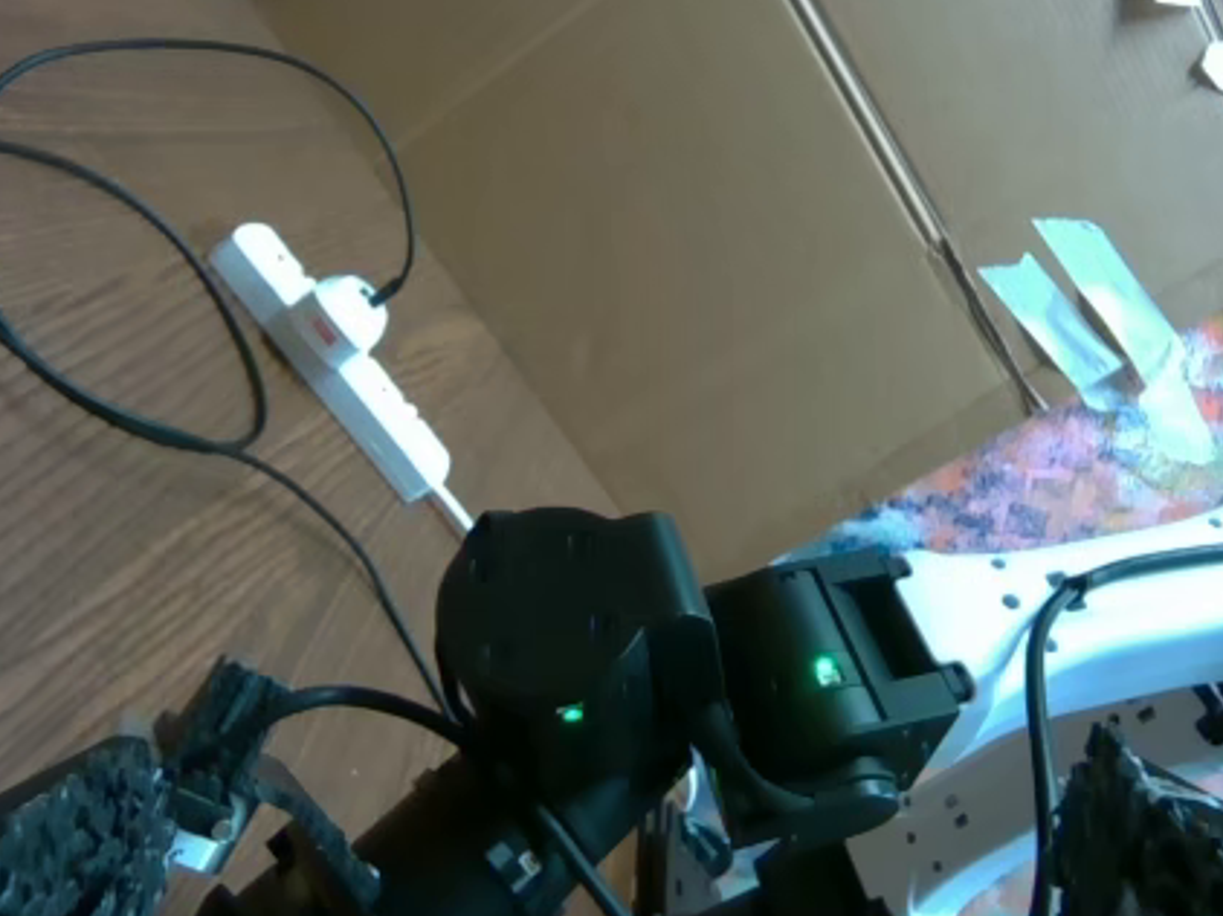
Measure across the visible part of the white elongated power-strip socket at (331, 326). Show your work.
Real size ~ 20.2 cm
Opposite edges: (247, 224), (447, 468)
Size in pixels = sqrt((447 - 247)**2 + (468 - 224)**2) = 315 px
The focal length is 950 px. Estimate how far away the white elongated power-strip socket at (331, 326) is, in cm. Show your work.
Distance from the camera = focal length * real size / size in pixels = 950 * 20.2 / 315 = 60.9 cm
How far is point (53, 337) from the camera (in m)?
0.426
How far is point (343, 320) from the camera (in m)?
0.581
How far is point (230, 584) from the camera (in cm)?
44.4
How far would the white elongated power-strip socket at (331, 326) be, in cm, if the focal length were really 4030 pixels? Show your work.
Distance from the camera = focal length * real size / size in pixels = 4030 * 20.2 / 315 = 258.4 cm
